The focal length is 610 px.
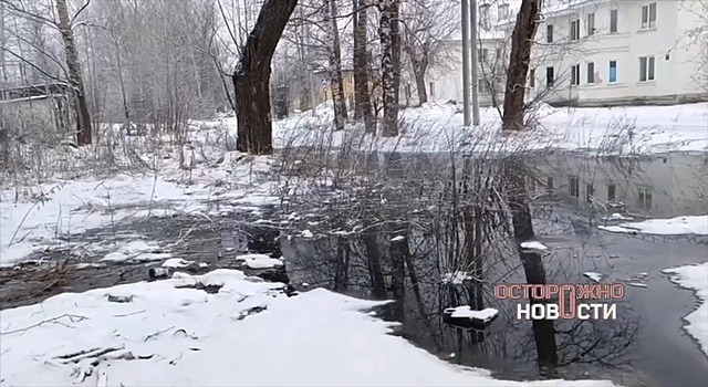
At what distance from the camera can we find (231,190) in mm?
9383

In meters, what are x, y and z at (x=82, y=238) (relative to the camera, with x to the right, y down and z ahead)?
(-2.93, 0.48, 6.62)

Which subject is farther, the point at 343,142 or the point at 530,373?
the point at 343,142

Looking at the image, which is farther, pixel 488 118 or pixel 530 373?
pixel 488 118

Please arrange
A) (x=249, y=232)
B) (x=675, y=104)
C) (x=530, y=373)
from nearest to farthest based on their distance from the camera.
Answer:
(x=530, y=373) → (x=249, y=232) → (x=675, y=104)

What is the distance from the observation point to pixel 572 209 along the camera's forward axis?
711 centimetres

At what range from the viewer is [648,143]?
1317 cm

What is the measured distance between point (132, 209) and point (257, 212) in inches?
71.6

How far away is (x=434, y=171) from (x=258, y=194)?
8.65 feet

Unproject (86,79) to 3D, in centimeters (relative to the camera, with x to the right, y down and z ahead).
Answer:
(-1121, -481, 2578)

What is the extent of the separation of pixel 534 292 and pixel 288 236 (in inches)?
115

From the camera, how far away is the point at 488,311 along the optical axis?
3.87 m

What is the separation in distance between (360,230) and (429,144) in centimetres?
600

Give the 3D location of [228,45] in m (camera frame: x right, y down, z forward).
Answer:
(-4.93, -5.80, 24.11)

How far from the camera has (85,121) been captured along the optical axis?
16.4 m

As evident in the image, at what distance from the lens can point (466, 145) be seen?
36.0 ft

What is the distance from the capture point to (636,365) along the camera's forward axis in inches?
121

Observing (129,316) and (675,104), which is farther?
(675,104)

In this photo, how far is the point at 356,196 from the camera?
803cm

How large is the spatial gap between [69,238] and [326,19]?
10.8m

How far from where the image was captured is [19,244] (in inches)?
247

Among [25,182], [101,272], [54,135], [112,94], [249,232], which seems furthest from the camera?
[112,94]

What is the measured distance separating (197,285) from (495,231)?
293 centimetres
